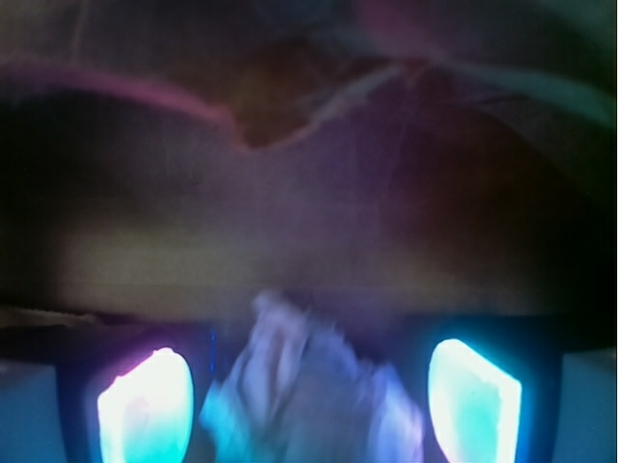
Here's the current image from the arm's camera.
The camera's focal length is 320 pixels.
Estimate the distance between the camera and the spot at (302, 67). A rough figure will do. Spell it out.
Ninety-five millimetres
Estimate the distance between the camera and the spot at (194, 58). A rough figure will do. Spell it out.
Ninety-three millimetres
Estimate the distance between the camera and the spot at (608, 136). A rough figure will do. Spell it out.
One hundred two millimetres
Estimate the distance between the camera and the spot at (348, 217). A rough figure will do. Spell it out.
Ninety-four millimetres
